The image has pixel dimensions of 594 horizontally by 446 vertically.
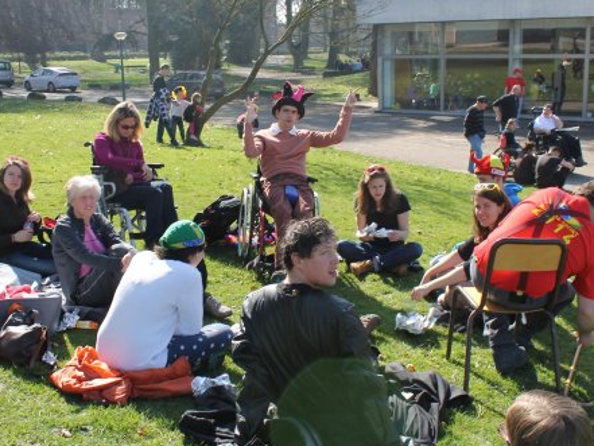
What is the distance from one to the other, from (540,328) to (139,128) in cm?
442

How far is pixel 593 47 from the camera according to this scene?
2466 centimetres

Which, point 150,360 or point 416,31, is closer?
point 150,360

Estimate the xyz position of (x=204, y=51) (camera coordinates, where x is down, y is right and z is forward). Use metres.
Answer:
(-10.83, -5.89, 47.63)

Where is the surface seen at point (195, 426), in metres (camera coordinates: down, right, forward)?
(1.11, -0.55, 4.12)

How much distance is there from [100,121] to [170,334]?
16.9 meters

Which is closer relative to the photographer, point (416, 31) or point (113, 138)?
point (113, 138)

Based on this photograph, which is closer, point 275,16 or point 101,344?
point 101,344

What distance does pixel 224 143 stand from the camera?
18441 mm

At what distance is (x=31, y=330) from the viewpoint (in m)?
4.97

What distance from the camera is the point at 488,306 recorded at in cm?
482

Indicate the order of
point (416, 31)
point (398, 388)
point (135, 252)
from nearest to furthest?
point (398, 388)
point (135, 252)
point (416, 31)

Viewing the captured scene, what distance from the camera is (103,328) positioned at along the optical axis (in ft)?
15.5

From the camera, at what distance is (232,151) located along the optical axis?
53.3ft

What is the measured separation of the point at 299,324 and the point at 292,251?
1.15ft

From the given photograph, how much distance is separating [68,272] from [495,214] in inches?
131

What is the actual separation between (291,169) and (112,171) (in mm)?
1841

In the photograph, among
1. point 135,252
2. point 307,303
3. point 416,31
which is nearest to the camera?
point 307,303

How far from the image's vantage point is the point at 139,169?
25.3ft

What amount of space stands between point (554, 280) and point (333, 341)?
5.86 feet

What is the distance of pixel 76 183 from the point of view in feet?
19.2

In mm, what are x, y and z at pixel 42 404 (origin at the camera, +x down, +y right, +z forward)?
(1093, -1529, 4473)

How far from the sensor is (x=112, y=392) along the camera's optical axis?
178 inches
